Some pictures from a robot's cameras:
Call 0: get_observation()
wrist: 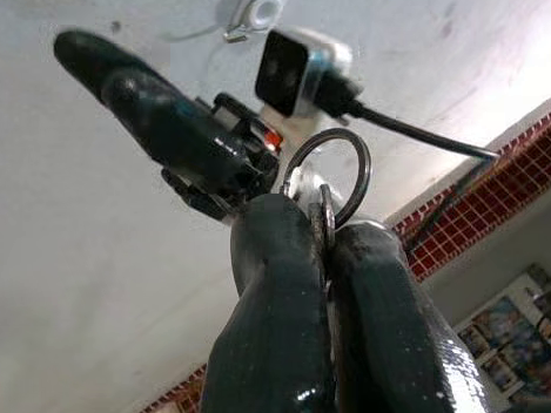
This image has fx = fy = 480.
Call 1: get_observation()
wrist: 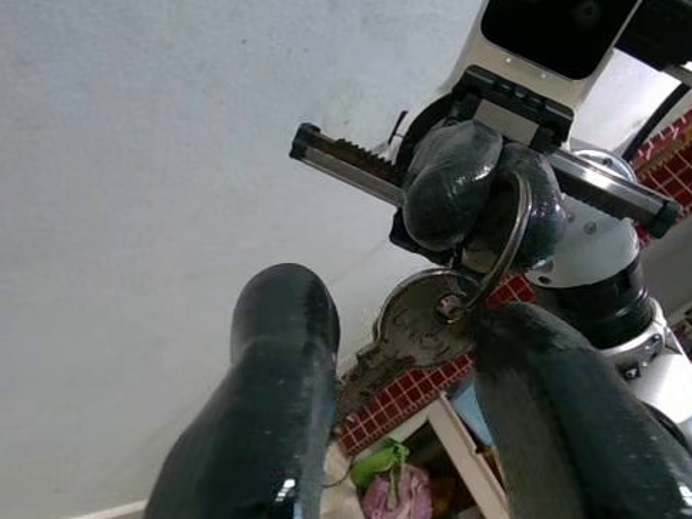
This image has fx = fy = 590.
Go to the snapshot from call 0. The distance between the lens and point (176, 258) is 67.7 centimeters.
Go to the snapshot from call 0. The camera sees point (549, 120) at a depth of 99.2 centimeters.
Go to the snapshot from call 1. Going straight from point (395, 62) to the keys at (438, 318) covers 46.3 centimeters.
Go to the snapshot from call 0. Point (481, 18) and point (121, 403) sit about 102.7 centimeters from each other.
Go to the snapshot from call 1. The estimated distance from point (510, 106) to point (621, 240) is 12.8 centimeters.
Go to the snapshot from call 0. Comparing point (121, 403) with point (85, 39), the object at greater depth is point (121, 403).
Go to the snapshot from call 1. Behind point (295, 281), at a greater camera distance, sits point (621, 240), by 16.9 centimeters.
